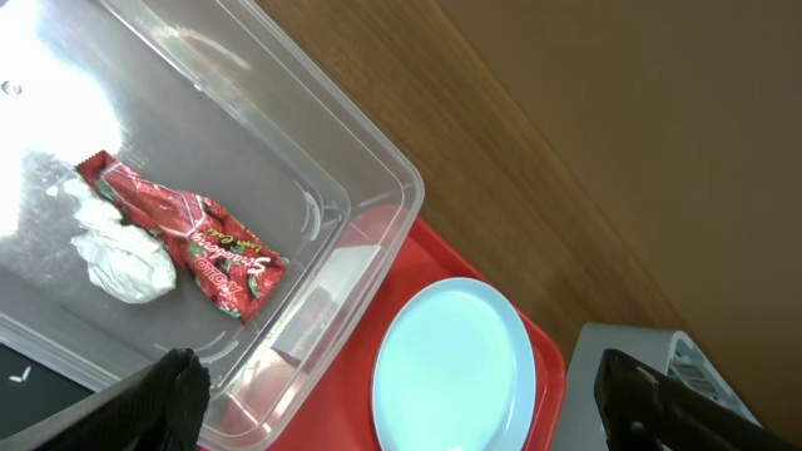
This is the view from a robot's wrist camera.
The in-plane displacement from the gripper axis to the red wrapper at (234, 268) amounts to 112 mm to the left and 73 mm down.
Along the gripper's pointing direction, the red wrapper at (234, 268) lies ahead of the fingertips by 162 mm.
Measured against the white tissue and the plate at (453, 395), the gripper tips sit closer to the white tissue.
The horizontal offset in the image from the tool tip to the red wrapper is 112 mm to the left.
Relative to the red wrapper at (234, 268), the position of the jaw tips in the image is lower.
